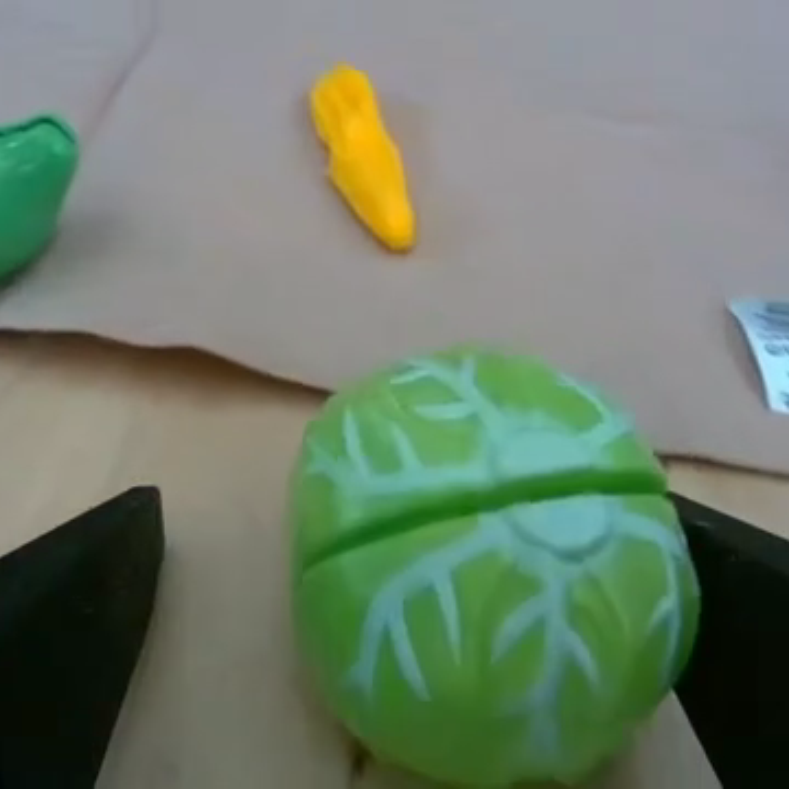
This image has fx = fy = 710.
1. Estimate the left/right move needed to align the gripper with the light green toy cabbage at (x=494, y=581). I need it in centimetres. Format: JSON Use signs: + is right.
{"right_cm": 0.8}
